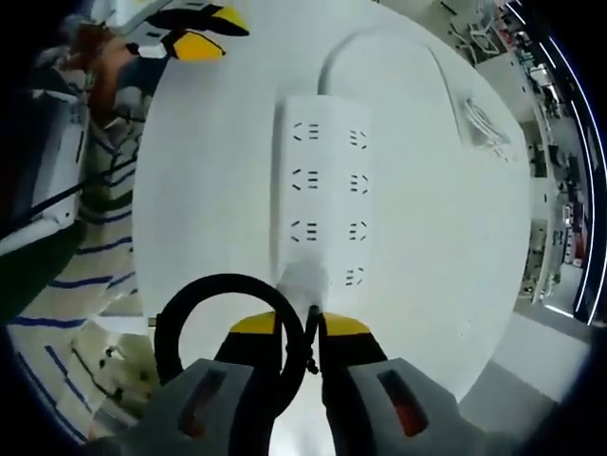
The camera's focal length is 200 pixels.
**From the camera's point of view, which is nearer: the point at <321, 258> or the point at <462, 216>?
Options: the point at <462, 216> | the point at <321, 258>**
the point at <321, 258>

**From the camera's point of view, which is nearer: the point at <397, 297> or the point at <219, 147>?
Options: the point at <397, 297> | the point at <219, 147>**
the point at <219, 147>

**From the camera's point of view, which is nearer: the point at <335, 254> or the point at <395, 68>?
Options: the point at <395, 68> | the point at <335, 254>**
the point at <335, 254>

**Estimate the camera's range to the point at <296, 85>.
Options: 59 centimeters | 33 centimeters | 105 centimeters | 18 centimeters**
18 centimeters

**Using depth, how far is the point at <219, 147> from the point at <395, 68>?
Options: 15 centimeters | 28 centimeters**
28 centimeters

